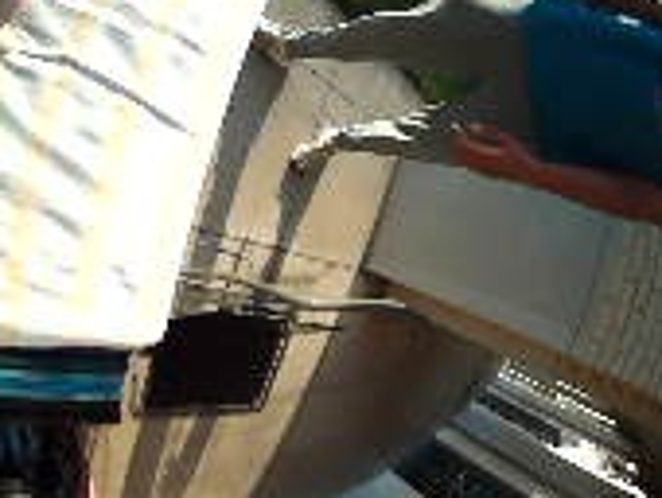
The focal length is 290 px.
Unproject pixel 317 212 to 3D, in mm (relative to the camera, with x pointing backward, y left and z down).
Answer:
(-1418, 63, -177)

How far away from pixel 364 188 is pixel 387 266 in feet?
1.544

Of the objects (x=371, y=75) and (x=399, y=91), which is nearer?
(x=371, y=75)

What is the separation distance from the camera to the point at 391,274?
1.709 metres

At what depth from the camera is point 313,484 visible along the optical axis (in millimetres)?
2335

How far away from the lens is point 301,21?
1.078 metres

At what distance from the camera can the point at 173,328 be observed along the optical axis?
1.839 feet

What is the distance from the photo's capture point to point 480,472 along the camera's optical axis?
4.689 metres

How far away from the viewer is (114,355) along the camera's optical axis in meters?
0.288

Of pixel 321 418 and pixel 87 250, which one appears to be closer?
pixel 87 250

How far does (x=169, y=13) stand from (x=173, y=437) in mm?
1624

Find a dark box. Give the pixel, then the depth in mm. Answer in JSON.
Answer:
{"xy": [216, 359], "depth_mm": 672}

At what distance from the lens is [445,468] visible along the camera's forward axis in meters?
4.677

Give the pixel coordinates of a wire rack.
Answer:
(251, 278)

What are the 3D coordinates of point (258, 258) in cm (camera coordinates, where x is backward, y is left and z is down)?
(-123.9, 30.8, 4.4)

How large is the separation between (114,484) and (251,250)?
4.670 ft

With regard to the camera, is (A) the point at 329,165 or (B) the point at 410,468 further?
(B) the point at 410,468

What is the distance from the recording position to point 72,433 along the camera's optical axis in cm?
40.5

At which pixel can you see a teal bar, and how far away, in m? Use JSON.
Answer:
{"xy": [36, 379], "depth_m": 0.217}

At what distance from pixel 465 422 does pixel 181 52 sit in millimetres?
7514
